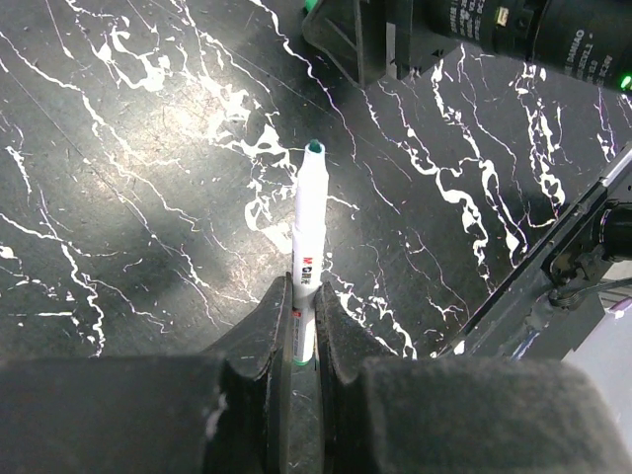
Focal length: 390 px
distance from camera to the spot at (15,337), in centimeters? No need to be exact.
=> 23 cm.
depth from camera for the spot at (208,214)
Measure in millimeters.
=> 263 mm.
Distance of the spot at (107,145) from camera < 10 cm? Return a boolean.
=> False
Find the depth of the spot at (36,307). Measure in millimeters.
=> 228 mm.
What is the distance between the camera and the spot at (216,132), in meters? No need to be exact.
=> 0.26 m.
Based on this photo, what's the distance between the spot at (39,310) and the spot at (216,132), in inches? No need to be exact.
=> 6 in.
